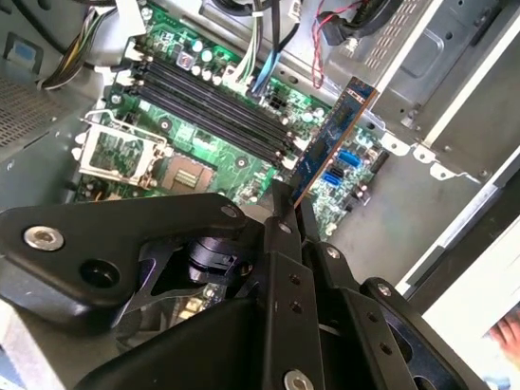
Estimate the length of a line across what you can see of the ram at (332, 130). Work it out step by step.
True size ≈ 4.7 cm
Endpoints: (293, 186), (365, 84)
Size in pixels = √((365 − 293)² + (186 − 84)²) = 125 px
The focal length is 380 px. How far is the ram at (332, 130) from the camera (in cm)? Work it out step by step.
Depth = focal length × true size / size in pixels = 380 × 4.7 / 125 = 14.3 cm
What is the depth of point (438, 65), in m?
0.328
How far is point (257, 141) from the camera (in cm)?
33.5
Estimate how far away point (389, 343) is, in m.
0.084
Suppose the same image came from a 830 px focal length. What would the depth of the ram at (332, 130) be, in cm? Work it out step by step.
Depth = focal length × true size / size in pixels = 830 × 4.7 / 125 = 31.2 cm
